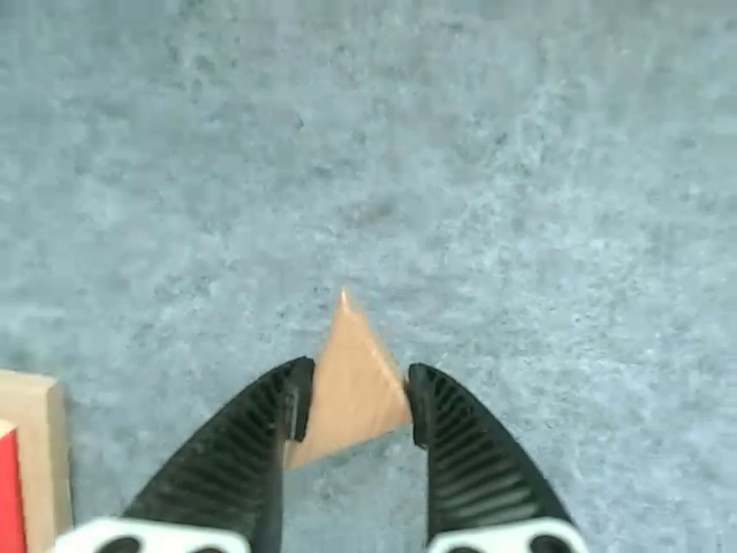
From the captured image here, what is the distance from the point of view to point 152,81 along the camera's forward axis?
13.3cm

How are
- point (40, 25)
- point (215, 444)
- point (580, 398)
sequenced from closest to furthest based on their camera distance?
point (215, 444), point (40, 25), point (580, 398)

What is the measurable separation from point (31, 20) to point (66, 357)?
3.63 inches

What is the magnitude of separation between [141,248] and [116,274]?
0.036ft

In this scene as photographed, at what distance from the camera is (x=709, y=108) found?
0.14m

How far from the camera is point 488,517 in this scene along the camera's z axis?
0.258ft

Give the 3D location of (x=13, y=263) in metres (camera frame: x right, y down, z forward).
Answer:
(-0.104, -0.004, 0.147)

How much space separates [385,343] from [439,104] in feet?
0.22

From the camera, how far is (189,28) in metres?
0.13

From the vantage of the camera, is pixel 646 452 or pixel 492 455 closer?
pixel 492 455

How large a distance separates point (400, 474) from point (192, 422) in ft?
0.22

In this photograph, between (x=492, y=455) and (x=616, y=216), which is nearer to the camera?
(x=492, y=455)

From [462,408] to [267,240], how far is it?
0.235ft

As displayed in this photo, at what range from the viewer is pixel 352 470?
0.16 m

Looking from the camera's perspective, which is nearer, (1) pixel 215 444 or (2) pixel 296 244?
(1) pixel 215 444

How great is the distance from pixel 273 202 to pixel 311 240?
0.01 metres

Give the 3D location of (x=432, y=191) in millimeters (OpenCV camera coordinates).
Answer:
(14, -23, 141)

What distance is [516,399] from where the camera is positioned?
0.516ft

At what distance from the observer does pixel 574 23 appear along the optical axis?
5.07 inches

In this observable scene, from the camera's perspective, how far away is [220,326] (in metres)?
0.15

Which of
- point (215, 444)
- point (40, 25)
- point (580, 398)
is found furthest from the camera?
point (580, 398)

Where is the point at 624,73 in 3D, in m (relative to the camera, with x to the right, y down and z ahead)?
(0.061, -0.052, 0.132)

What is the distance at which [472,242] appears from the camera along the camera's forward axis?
0.475 ft
